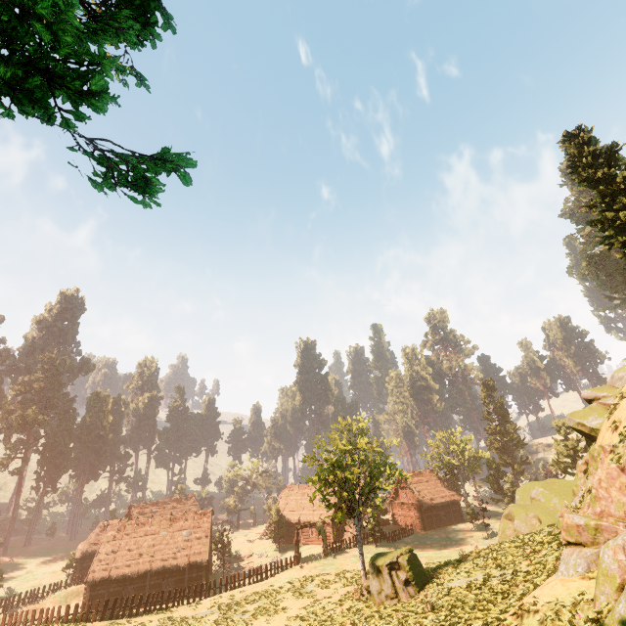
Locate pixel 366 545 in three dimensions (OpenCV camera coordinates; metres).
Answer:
(6.96, 30.34, 40.88)

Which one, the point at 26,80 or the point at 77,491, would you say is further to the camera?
the point at 77,491

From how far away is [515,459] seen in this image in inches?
2436

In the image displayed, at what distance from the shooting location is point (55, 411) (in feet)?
217

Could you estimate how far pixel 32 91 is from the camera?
3.84 m

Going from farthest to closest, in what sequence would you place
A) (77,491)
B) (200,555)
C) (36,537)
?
(77,491), (36,537), (200,555)

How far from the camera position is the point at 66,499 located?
253 ft

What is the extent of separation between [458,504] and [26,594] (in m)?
58.7

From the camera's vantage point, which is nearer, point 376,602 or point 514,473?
point 376,602

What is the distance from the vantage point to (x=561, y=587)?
10.1 meters

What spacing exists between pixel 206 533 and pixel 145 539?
7.06 metres

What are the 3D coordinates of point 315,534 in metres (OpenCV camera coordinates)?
(0.37, 33.82, 47.78)

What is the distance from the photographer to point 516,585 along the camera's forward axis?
14.5 metres

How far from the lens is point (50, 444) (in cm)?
6412

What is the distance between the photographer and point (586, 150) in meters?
21.9

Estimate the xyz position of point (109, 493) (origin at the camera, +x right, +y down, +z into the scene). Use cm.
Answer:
(-4956, 4385, 7606)

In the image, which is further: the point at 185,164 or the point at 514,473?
the point at 514,473

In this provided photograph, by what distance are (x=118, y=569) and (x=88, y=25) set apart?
47663 millimetres

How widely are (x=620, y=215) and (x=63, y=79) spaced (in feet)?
87.7

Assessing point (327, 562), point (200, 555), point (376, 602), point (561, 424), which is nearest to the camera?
point (376, 602)

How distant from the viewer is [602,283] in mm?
63719

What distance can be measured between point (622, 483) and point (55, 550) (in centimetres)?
8575

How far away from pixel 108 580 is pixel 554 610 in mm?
43201
